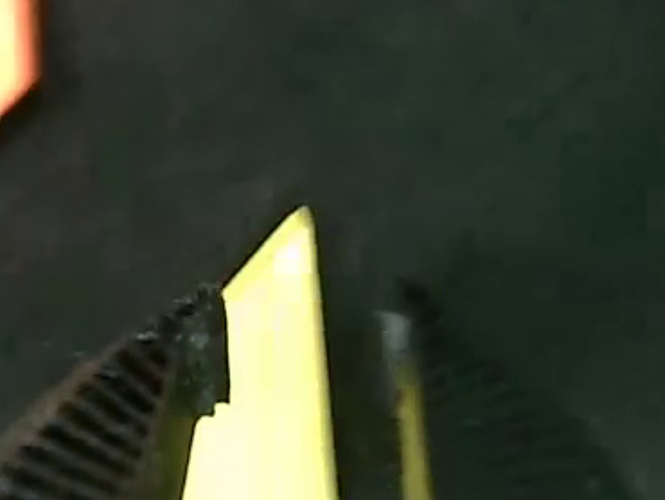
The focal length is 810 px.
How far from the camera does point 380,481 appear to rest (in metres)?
0.179

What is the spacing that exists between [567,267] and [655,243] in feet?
0.065

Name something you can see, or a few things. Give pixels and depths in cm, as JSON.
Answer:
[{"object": "yellow triangle", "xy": [268, 405], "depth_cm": 16.0}]

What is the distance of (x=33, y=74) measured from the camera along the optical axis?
0.125 metres

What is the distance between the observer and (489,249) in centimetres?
16.3

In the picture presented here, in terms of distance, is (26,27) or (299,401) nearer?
(26,27)

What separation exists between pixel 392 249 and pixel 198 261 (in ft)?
0.122

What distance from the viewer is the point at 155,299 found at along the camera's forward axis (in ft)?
0.485

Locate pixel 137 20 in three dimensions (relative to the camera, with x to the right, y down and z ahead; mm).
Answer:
(-31, -37, 128)

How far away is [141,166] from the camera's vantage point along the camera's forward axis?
0.137 m

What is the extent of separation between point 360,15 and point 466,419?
2.79 inches

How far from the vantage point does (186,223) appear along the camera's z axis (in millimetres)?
143

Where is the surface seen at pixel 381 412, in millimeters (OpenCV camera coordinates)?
(10, 33, 171)

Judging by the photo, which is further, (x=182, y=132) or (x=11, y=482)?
(x=182, y=132)

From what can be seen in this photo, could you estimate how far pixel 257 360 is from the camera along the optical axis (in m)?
0.155

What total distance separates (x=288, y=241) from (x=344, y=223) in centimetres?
1.1

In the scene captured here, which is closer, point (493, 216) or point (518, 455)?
point (518, 455)

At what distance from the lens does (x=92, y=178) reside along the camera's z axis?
13.6 cm
